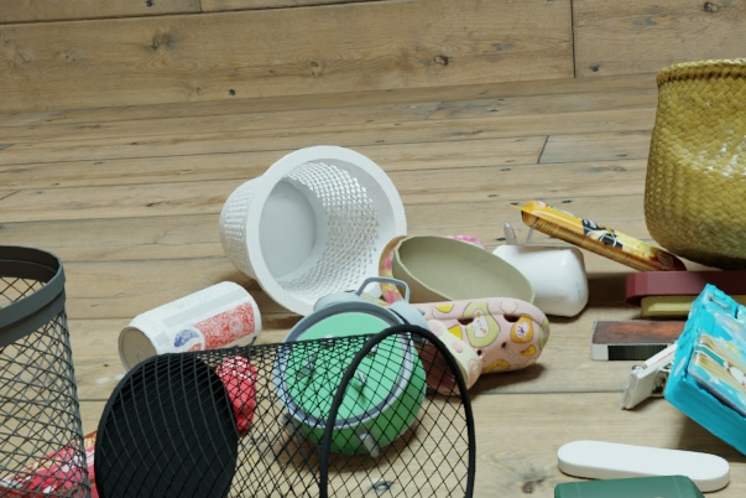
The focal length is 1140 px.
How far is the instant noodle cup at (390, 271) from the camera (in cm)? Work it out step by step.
Edges: (409, 292), (479, 240)
Physical size ≈ 9.9 cm
Size in the image = √((479 − 409)² + (292 − 240)²) = 87 px
Distance from the camera = focal length × physical size ÷ size in the image = 1140 × 9.9 ÷ 87 = 129.7 cm
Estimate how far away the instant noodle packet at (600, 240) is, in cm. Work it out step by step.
Edges: (514, 205), (685, 270)
Physical size ≈ 20.6 cm
Size in the image = √((685 − 514)² + (270 − 205)²) = 183 px
Distance from the camera = focal length × physical size ÷ size in the image = 1140 × 20.6 ÷ 183 = 128.3 cm
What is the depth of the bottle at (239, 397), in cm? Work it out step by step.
Edges: (226, 357), (251, 426)
Physical size ≈ 6.9 cm
Size in the image = √((251 − 226)² + (426 − 357)²) = 73 px
Distance from the camera = focal length × physical size ÷ size in the image = 1140 × 6.9 ÷ 73 = 107.8 cm
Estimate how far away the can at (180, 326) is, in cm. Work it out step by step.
Edges: (118, 339), (259, 309)
Physical size ≈ 14.9 cm
Size in the image = √((259 − 118)² + (339 − 309)²) = 144 px
Distance from the camera = focal length × physical size ÷ size in the image = 1140 × 14.9 ÷ 144 = 118.0 cm
